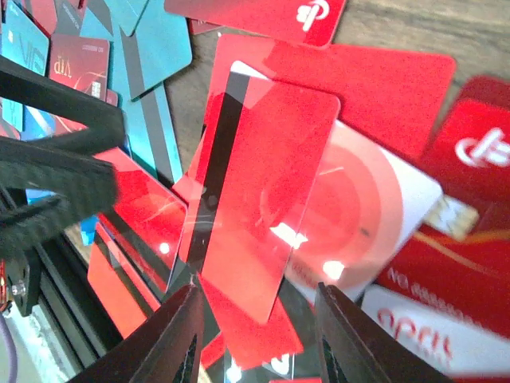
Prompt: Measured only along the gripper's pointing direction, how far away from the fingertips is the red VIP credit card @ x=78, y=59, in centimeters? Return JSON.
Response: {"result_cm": 13.7}

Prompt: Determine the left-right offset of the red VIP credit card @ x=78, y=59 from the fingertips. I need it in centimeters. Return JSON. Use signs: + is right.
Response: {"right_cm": -11.4}

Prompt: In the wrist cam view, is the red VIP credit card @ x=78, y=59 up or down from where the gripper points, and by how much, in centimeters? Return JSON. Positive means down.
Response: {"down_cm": -6.5}

